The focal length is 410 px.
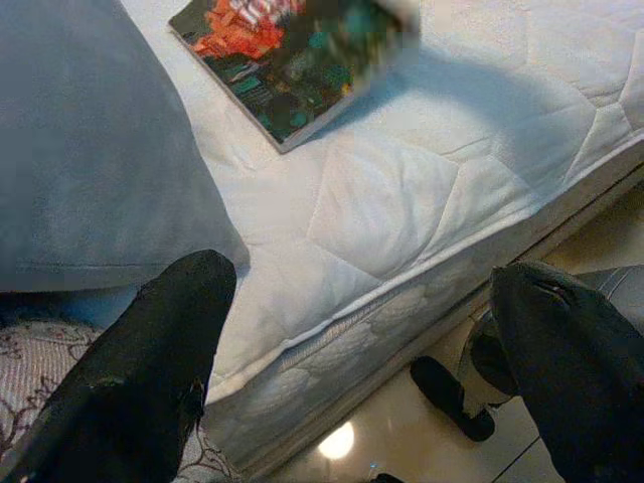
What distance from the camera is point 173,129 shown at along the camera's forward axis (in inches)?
9.67

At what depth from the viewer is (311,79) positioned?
36.4 cm

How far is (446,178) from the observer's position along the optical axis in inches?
14.57

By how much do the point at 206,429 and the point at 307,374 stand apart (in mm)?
99

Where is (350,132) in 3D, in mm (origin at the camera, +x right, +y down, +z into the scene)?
(20, -96, 354)

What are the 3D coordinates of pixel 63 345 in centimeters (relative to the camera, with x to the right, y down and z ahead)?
(-12.4, 4.8, 19.3)

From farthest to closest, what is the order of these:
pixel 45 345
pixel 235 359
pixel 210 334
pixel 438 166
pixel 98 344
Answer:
pixel 438 166, pixel 235 359, pixel 45 345, pixel 210 334, pixel 98 344

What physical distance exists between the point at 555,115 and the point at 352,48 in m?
0.222

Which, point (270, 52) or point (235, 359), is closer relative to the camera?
point (235, 359)

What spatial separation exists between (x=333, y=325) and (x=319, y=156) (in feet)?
0.472

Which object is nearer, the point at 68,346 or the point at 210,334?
the point at 210,334

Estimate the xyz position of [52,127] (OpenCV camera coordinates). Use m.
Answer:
(-0.116, -0.049, 0.171)

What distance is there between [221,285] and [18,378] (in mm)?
127

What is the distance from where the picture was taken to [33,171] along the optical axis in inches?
6.43

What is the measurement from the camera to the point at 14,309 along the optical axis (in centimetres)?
19.4

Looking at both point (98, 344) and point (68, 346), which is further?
point (68, 346)

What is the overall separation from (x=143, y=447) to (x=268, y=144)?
0.298 meters

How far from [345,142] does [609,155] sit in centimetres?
32.9

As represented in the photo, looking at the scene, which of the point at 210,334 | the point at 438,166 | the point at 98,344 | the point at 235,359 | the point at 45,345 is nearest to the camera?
the point at 98,344

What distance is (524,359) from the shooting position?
0.278ft

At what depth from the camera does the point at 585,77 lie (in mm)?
437

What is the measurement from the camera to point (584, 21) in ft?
1.495

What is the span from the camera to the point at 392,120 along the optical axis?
1.200ft
